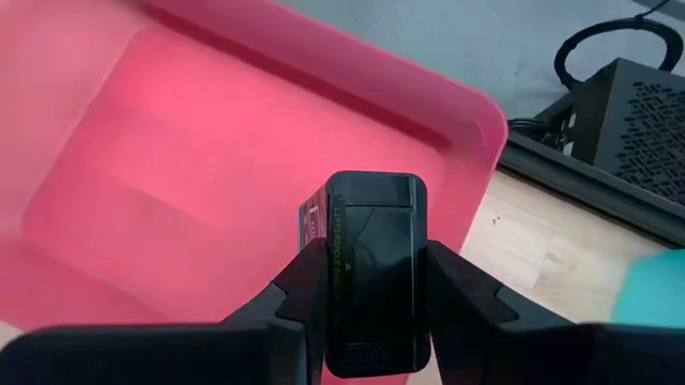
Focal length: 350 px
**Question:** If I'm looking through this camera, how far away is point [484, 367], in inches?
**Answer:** 2.5 inches

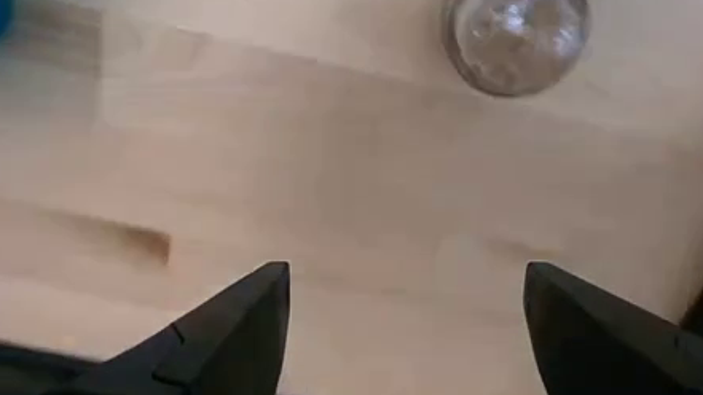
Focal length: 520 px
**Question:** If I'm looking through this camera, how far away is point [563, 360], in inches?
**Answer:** 3.5 inches

